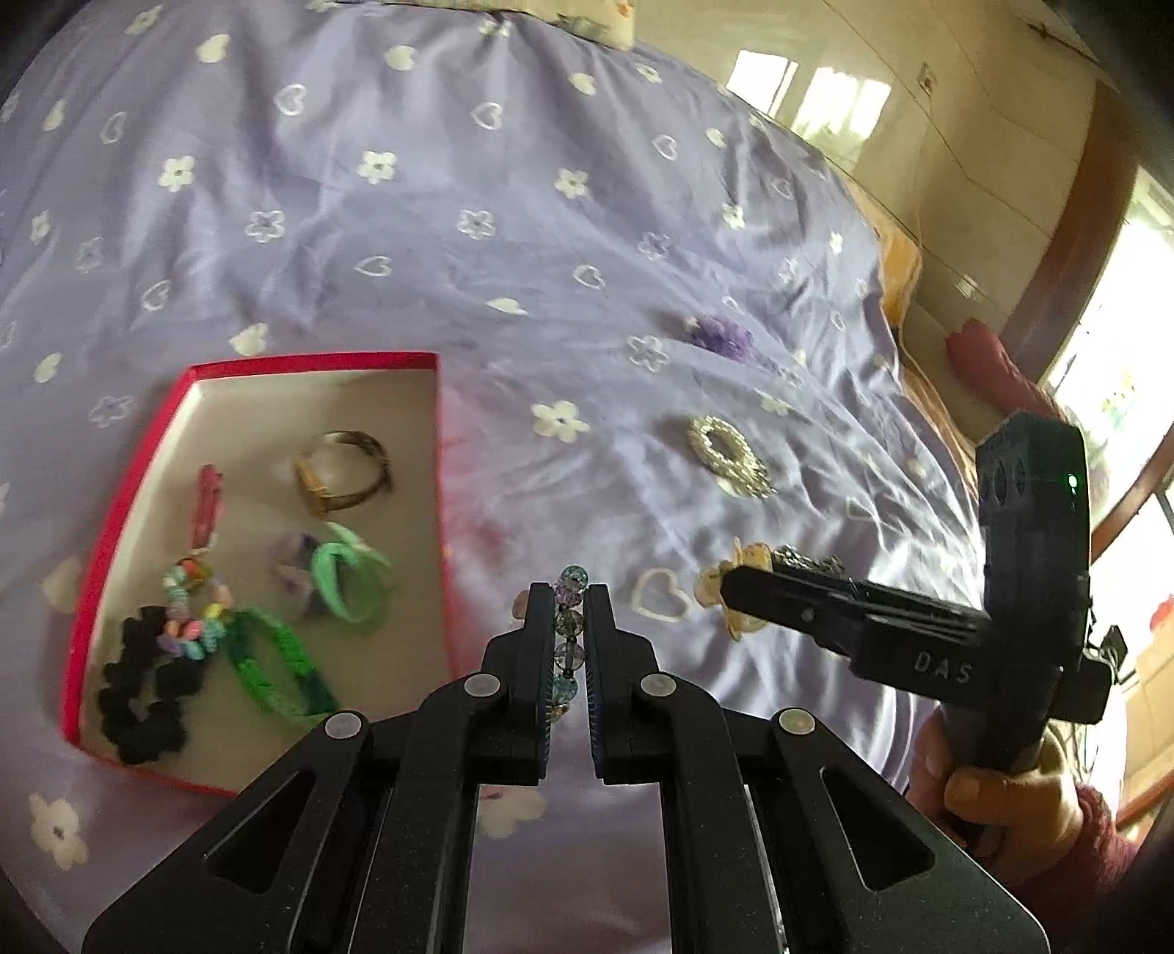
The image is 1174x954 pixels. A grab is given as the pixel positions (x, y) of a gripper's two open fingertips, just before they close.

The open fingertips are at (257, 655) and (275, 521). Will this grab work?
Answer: No

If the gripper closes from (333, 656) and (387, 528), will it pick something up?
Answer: Yes

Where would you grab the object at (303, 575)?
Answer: [[325, 652], [359, 522]]

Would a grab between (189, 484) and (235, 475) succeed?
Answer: Yes

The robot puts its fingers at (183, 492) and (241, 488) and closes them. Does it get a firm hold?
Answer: Yes

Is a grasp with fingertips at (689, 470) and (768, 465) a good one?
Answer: No

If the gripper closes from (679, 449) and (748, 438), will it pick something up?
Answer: Yes

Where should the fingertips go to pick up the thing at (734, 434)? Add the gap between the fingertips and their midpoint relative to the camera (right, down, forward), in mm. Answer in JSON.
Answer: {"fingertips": [[679, 451], [748, 438]], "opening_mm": 87, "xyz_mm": [127, -32, 368]}

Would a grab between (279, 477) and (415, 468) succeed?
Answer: Yes

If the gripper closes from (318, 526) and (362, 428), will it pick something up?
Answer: Yes

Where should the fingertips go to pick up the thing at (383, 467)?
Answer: [[282, 485], [405, 462]]

